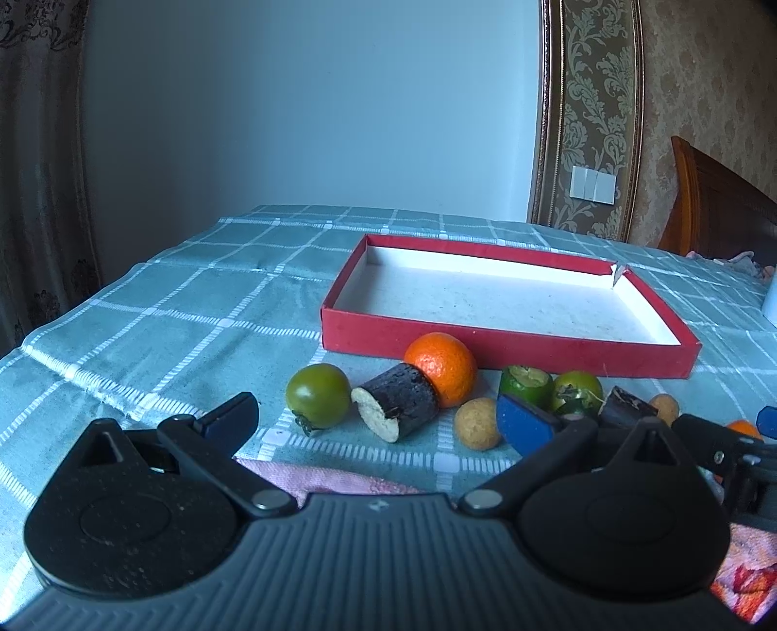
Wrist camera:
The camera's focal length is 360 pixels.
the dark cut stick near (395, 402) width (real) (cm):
4.0
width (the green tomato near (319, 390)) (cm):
3.5
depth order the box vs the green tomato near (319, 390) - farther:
box
